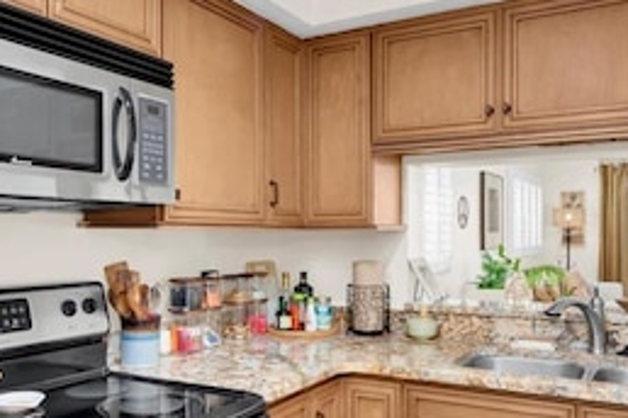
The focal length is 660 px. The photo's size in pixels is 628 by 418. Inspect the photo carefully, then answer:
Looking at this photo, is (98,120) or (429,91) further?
(429,91)

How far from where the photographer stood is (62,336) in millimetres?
1989

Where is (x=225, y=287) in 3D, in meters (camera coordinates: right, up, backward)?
(-0.37, -0.34, -2.76)

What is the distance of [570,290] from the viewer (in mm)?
3224

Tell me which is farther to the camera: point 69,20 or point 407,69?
point 407,69

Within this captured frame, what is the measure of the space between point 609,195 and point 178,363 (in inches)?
111

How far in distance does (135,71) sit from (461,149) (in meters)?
1.29

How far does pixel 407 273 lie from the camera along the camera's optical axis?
2.97m

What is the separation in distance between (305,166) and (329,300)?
64cm

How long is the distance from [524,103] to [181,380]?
60.9 inches

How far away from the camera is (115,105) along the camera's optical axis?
6.08ft

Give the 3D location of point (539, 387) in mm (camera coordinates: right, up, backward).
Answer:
(665, -534, -1944)

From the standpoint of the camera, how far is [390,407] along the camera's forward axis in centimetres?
220

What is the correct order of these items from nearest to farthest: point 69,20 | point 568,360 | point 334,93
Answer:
point 69,20, point 568,360, point 334,93

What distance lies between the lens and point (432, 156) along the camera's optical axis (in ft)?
9.35

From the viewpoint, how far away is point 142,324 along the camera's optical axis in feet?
7.20

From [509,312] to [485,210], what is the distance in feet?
4.91

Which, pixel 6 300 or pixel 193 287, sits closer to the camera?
pixel 6 300

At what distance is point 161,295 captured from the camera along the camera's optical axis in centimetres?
247

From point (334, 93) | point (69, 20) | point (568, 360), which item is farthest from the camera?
point (334, 93)

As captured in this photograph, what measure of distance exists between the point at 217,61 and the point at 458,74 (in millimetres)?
916

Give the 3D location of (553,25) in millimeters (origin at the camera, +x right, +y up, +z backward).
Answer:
(848, 644, -2402)

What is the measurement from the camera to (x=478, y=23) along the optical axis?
253 cm
